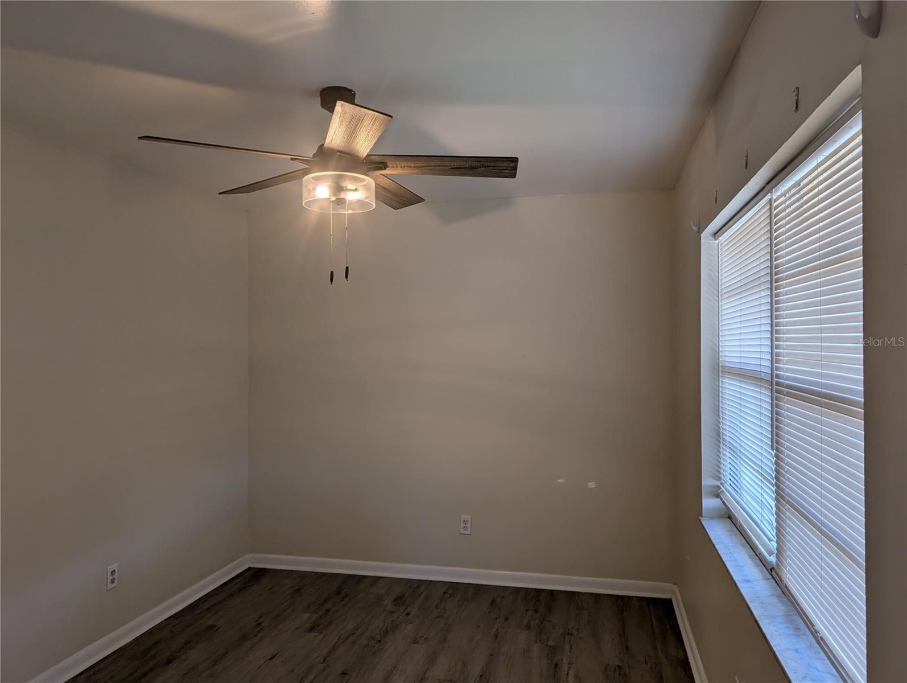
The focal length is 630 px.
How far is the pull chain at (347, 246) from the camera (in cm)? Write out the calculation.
Opposite edges: (347, 213), (346, 280)
True size ≈ 24.9 cm
Apparent size = √((347 - 346)² + (280 - 213)²) = 67 px
Distance = focal length · true size / apparent size = 630 · 24.9 / 67 = 234.1 cm
